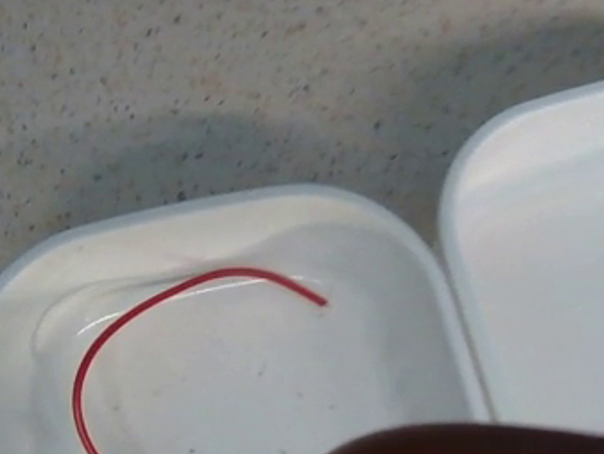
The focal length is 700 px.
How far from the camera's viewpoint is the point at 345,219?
25.0 cm

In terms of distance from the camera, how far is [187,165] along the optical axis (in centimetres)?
31.1

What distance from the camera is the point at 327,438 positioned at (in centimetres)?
27.5

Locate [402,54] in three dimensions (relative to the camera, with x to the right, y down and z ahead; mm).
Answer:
(47, -81, 338)

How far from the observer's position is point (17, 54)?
0.323 meters

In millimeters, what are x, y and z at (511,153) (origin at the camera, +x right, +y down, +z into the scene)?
(82, -28, 280)

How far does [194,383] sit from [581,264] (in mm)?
172

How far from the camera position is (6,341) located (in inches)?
9.05

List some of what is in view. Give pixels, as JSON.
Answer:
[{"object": "red wire", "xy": [81, 372]}]

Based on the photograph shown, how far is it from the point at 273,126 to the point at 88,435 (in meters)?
0.155

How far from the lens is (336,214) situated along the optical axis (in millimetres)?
248

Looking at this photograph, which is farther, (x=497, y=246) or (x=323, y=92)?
(x=323, y=92)

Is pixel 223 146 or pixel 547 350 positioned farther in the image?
pixel 223 146

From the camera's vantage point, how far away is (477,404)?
22.2cm

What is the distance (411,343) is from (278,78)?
0.139 metres

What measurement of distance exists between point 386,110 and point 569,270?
10.7 centimetres

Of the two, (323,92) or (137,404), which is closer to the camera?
(137,404)

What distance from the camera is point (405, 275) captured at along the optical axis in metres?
0.249
